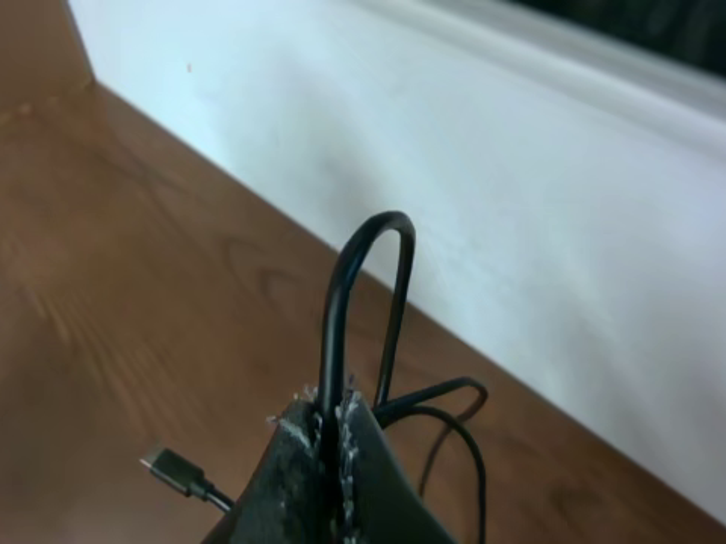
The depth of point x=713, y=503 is 54.0 cm.
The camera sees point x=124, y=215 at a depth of 73.2 cm.
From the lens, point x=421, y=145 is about 50.0 cm away.
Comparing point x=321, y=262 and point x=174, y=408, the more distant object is point x=321, y=262.
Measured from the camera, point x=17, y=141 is 81.5 cm away.
